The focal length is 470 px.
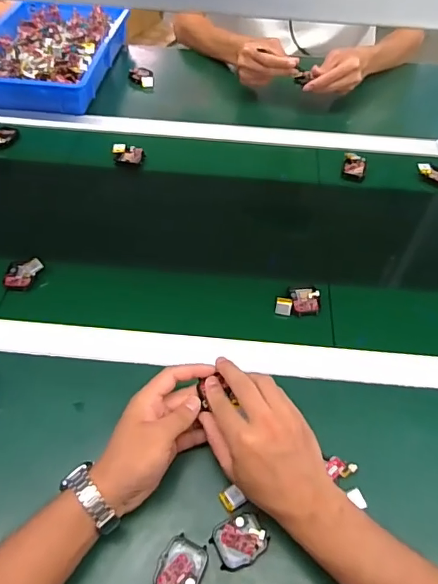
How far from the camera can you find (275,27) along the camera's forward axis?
3.248 feet

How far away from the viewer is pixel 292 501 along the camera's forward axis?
38.5 cm

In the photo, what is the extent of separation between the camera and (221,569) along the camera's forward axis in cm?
41.3

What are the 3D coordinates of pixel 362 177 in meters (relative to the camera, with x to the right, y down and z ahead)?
(0.229, -0.182, 0.732)

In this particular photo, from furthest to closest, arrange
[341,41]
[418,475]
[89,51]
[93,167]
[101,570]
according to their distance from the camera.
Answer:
[341,41]
[89,51]
[93,167]
[418,475]
[101,570]

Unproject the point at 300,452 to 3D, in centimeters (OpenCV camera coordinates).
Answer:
(6.8, 13.2, 39.3)

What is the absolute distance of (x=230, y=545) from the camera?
42.1 cm

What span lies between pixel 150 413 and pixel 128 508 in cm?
8.2

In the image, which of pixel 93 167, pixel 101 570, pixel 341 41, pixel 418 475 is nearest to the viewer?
pixel 101 570

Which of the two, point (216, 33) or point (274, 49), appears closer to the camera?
point (274, 49)

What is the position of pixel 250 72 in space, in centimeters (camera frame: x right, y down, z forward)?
(5.6, -38.7, 80.3)

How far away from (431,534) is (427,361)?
180 millimetres

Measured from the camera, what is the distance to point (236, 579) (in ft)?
1.343

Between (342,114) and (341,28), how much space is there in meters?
0.226

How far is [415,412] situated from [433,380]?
0.046m

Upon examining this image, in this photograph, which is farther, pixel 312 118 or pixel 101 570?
pixel 312 118

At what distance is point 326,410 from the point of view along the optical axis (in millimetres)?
516

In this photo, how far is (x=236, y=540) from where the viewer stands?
0.422 metres

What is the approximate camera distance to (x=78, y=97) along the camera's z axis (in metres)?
0.773

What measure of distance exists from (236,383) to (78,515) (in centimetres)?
16.6

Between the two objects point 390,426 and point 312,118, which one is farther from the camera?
point 312,118

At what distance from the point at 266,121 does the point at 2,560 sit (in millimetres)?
823

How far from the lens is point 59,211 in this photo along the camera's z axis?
746 millimetres
